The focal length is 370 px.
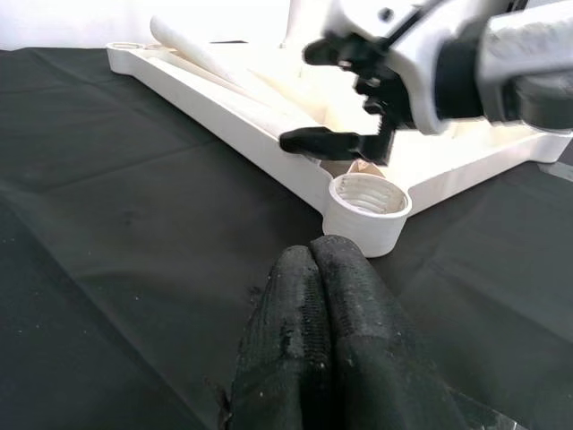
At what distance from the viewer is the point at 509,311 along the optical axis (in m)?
0.241

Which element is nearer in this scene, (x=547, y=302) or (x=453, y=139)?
(x=547, y=302)

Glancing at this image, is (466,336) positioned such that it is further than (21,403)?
Yes

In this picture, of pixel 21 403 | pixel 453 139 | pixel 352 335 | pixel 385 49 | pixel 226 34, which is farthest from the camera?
pixel 226 34

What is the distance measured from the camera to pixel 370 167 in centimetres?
30.3

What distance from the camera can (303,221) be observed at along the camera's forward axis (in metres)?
0.289

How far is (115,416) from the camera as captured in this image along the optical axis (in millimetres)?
153

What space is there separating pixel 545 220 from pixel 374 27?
0.935 feet

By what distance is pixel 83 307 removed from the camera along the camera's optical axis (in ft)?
0.634

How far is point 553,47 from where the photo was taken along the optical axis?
169 mm

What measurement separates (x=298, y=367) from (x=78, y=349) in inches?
6.29

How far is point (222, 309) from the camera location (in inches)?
8.14

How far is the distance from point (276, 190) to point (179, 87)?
0.187 m

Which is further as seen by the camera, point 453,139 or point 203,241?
point 453,139

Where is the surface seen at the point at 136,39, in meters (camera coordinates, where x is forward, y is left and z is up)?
(0.663, 0.279, 0.317)

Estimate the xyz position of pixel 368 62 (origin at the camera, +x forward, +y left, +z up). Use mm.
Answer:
(209, -45, 87)

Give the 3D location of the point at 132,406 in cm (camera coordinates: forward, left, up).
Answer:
(15.7, 6.8, -8.3)

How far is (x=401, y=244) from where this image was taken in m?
0.287

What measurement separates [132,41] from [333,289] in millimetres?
733

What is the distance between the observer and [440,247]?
0.290m

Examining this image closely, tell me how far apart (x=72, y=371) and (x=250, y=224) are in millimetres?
147

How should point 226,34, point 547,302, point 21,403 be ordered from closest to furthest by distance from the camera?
point 21,403 → point 547,302 → point 226,34

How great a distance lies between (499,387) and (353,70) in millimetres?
194
